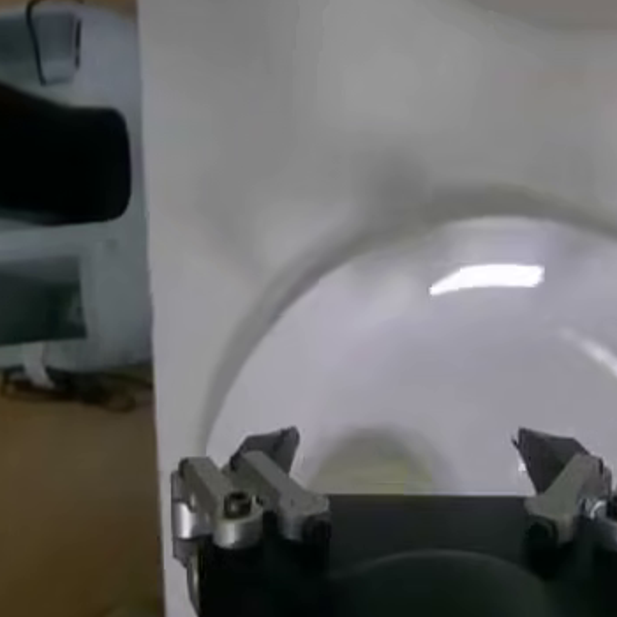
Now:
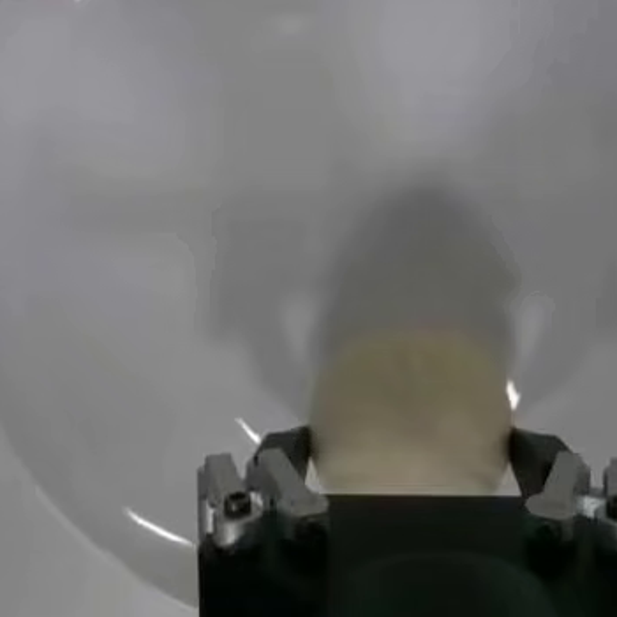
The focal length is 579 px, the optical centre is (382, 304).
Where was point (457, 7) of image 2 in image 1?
[556, 346]
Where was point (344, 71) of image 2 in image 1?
[475, 396]
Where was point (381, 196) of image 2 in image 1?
[507, 487]
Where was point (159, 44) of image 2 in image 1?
[339, 386]
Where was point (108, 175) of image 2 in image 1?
[302, 483]
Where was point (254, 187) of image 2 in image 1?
[411, 486]
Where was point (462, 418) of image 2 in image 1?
out of view
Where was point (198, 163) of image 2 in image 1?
[368, 469]
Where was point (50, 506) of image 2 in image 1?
out of view
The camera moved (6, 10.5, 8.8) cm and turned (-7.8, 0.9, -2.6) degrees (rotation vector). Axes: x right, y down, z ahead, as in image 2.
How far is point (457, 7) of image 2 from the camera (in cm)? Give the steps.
Same point in image 1: (556, 346)
Lens distortion: small
With the camera's turn undone = (556, 346) rotated by (7.8, -0.9, 2.6) degrees = (546, 275)
Disparity in y = 275 - 7 = 268 px
Pixels from centre = 275 - 304 = -29 px
Depth = (focal length * move down - pixels from centre * move ahead) / disparity = (579 * 10.5 - (-29) * 8.8) / 268 = (6079.5 - (-255.2)) / 268 = 6334.7 / 268 = 23.6 cm
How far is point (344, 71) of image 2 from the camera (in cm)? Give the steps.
Same point in image 1: (475, 396)
Lens distortion: small
With the camera's turn undone = (475, 396) rotated by (7.8, -0.9, 2.6) degrees = (462, 320)
Disparity in y = 320 - 71 = 249 px
Pixels from centre = 320 - 304 = 16 px
Depth = (focal length * move down - pixels from centre * move ahead) / disparity = (579 * 10.5 - 16 * 8.8) / 249 = (6079.5 - 140.8) / 249 = 5938.7 / 249 = 23.9 cm
